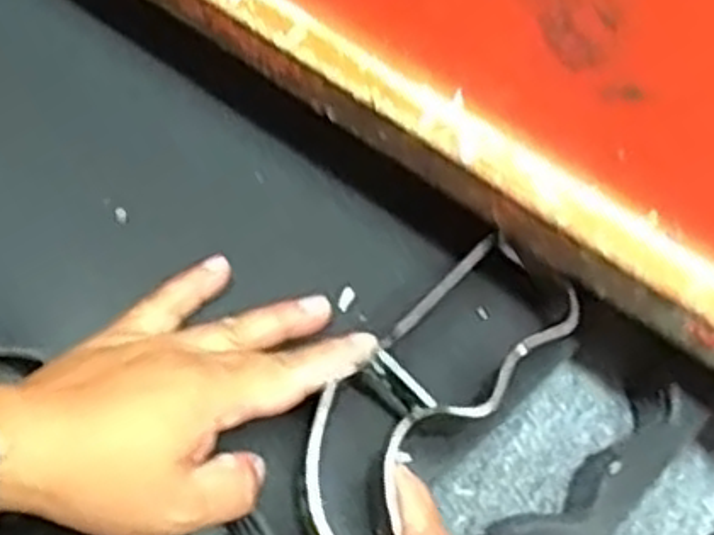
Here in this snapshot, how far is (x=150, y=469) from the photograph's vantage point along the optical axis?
0.356 metres

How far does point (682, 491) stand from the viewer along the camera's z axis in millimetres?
489

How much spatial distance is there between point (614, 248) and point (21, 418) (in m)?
0.236

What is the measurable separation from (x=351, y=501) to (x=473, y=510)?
0.064m

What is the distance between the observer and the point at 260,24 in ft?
1.425

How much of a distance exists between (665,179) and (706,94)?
0.166 ft

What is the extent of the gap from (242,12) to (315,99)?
4.8 centimetres

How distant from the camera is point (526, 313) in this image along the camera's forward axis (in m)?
0.481

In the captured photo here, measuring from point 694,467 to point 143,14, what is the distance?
339mm

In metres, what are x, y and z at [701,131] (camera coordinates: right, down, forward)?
(0.116, -0.047, 0.397)

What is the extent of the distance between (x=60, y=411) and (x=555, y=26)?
0.736ft

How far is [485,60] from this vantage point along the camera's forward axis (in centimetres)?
44.4

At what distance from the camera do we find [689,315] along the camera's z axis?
16.83 inches

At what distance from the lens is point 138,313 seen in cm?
41.9

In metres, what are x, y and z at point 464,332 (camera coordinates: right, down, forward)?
(0.044, 0.029, 0.469)

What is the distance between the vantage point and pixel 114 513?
1.162 feet

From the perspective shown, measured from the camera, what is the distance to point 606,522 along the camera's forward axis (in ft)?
1.425

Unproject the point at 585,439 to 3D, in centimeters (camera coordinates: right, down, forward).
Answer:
(9.9, 7.9, 48.9)
